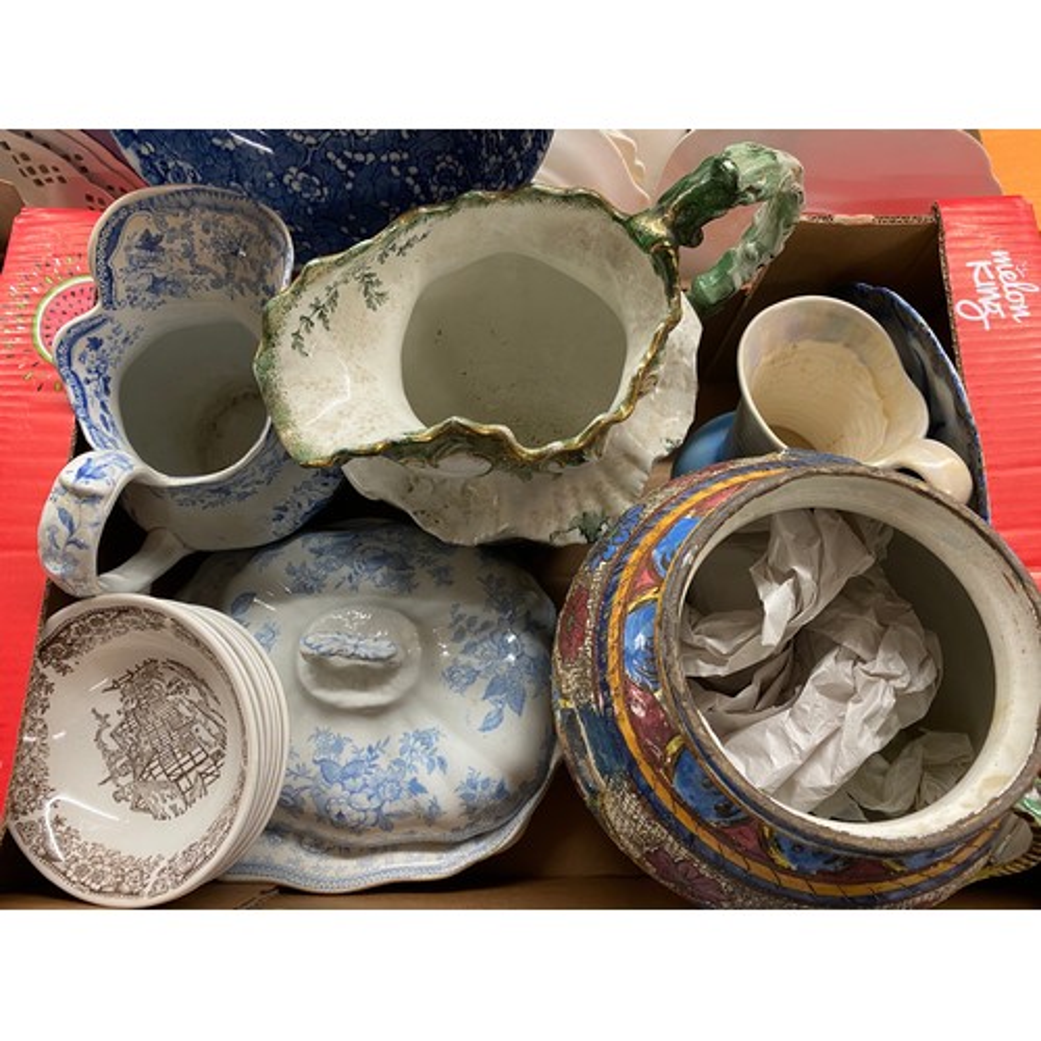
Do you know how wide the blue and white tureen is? 21.5 cm.
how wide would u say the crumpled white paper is 16.6 cm.
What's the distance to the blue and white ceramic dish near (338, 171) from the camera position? 79.6 cm.
